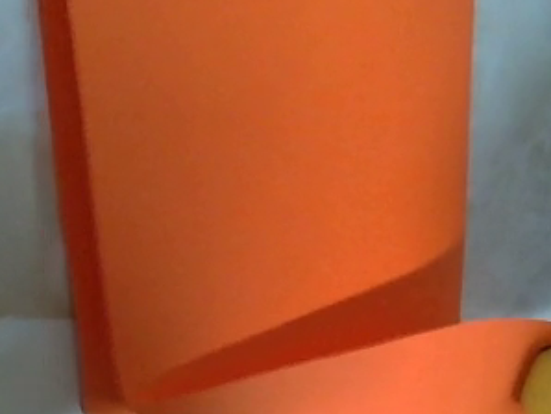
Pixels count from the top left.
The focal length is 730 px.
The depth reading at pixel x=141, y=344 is eleven centimetres.
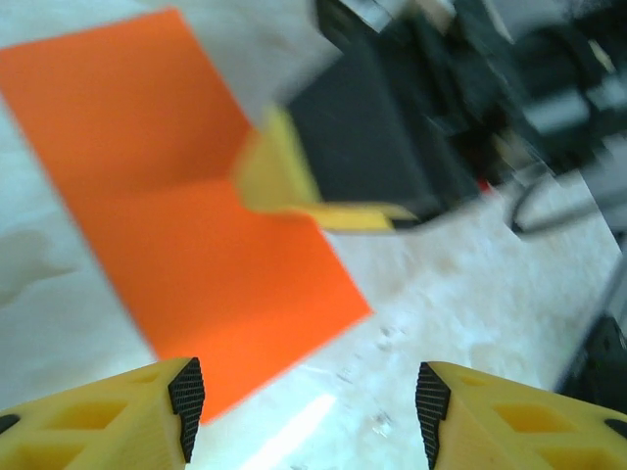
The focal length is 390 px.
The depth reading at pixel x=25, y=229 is seventeen centimetres.
